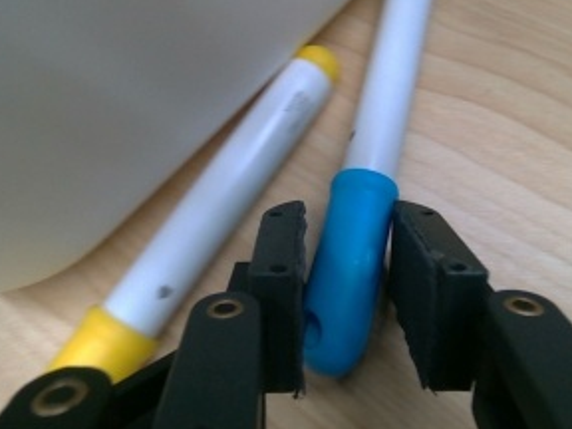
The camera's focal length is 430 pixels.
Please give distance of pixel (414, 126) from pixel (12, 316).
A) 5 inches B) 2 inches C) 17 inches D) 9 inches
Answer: A) 5 inches
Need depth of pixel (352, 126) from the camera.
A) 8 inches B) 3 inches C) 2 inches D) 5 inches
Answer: D) 5 inches
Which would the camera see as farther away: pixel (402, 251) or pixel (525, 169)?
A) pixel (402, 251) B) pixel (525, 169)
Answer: B) pixel (525, 169)
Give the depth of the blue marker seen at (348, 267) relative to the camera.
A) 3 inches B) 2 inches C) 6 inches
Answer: A) 3 inches
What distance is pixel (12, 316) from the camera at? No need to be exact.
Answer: 4 inches
